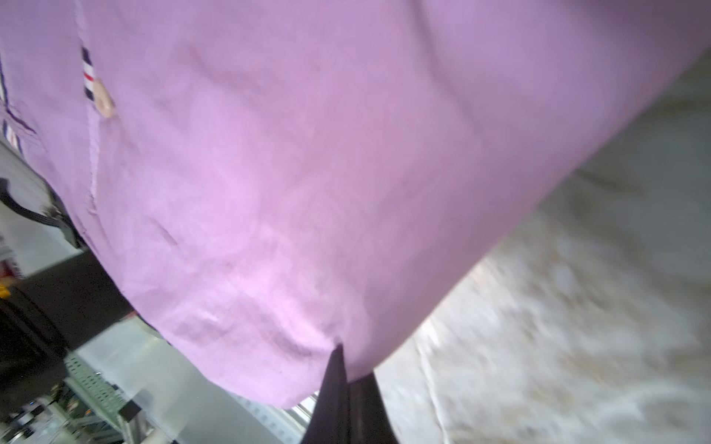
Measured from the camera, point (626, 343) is 0.10 meters away.
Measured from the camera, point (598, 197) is 0.08 meters away.
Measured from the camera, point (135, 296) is 0.12 meters away.
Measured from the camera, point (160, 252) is 0.12 meters away.
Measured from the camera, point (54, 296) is 0.17 meters away.
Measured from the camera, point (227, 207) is 0.10 meters away.
